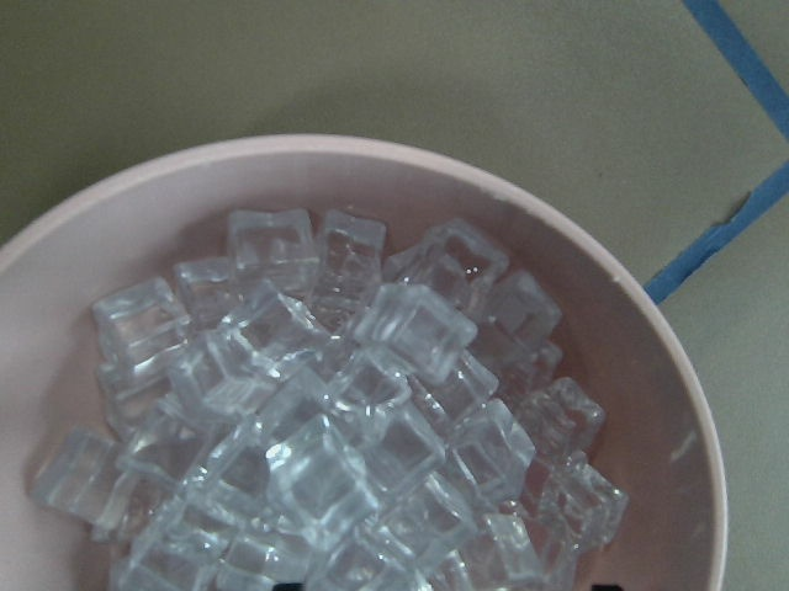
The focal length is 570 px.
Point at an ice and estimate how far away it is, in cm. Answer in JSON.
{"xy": [269, 245], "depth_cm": 17.1}
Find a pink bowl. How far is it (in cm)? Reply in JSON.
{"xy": [154, 216], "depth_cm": 14.5}
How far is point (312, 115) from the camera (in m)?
0.21
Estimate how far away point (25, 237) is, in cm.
11.9
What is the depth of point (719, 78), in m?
0.22
